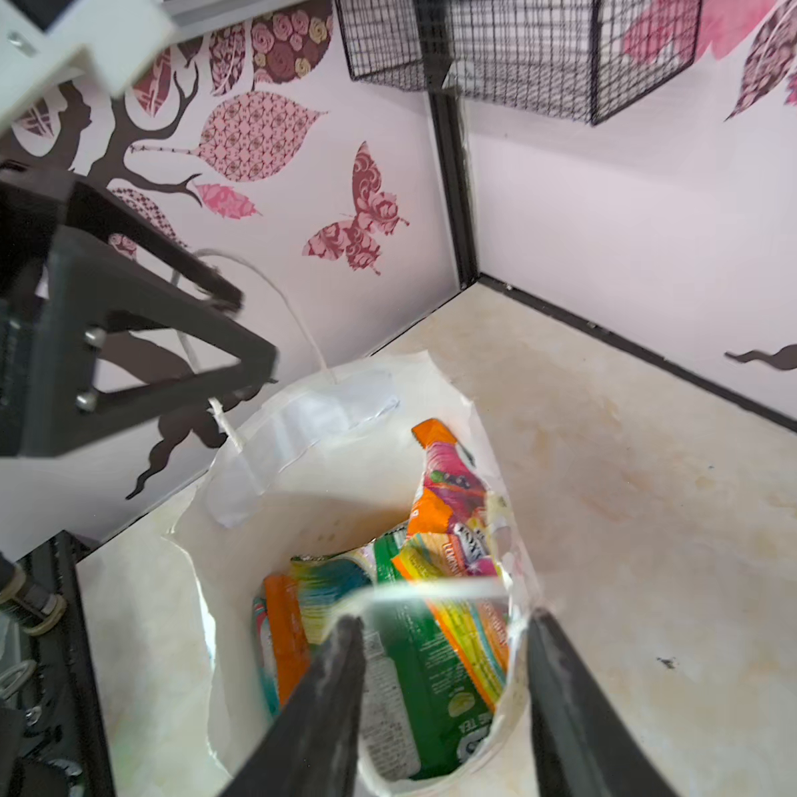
Prompt: In a y-up frame laid over the photo, is the y component of the offset vector from the orange packet at (279, 585) toward the green packet at (426, 715) positive or negative?
Response: negative

Prompt: With zero at the image's left edge, would a horizontal ruler reading at the orange packet at (279, 585) exceed one at the green packet at (426, 715)?
Response: no

Prompt: If the orange packet at (279, 585) and the green packet at (426, 715) were packed into a tray keeping their left-to-right order from the photo, which end would the green packet at (426, 715) go in, right or left?
Response: right

